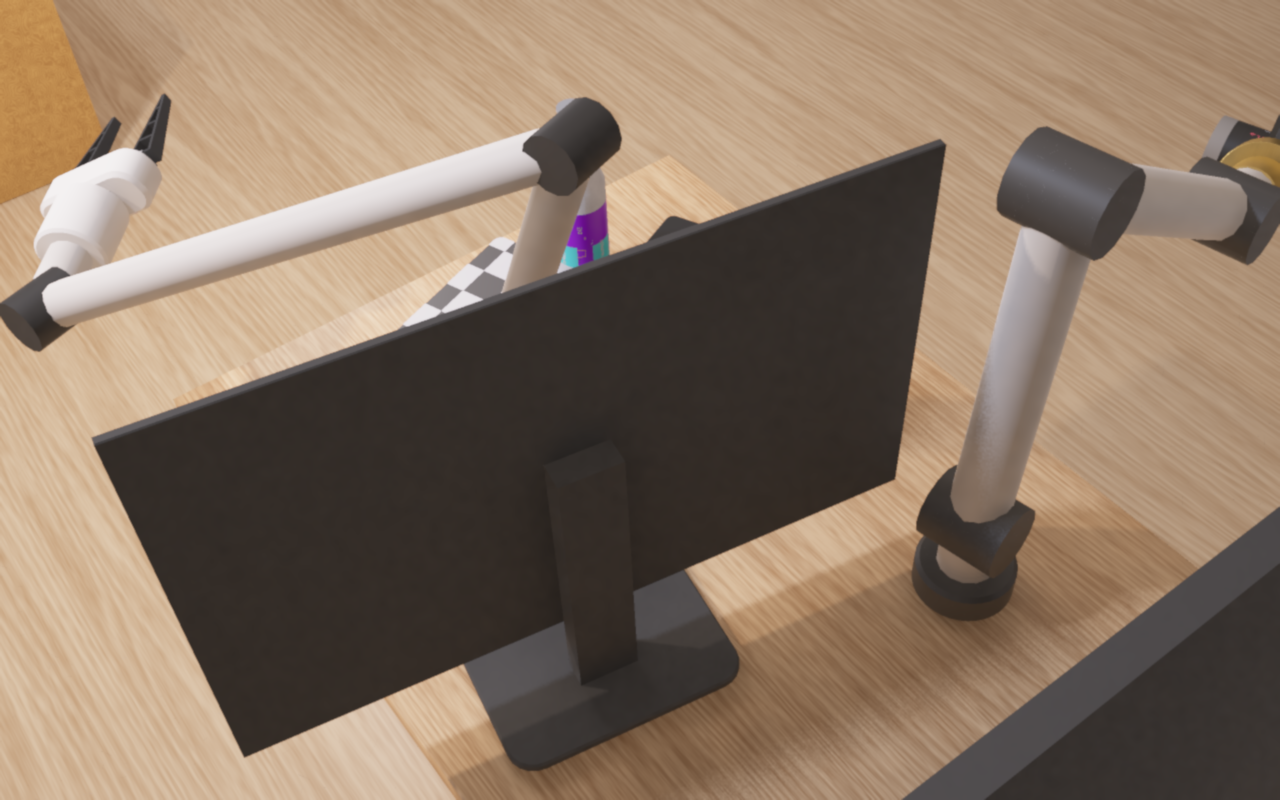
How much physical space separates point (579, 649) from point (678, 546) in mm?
120

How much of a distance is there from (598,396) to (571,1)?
2425 millimetres

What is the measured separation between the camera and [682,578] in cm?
130.5

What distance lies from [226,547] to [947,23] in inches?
101.44

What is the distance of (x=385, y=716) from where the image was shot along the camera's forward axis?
2.01m

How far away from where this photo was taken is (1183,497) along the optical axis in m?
2.23

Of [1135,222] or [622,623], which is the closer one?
[1135,222]

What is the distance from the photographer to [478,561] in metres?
1.09

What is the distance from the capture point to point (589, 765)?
3.906 ft

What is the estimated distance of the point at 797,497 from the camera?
48.80 inches

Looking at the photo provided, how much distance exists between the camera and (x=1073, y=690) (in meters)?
0.59

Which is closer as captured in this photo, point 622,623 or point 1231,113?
point 622,623

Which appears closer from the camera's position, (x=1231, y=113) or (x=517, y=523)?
(x=517, y=523)

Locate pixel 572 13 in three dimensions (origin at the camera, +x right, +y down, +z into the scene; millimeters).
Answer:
(-154, -882, 3235)

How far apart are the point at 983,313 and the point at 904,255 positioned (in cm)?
149.9

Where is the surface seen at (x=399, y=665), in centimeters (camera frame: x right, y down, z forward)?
(-19.3, 21.3, 113.6)

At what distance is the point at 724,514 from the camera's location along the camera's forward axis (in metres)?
1.21
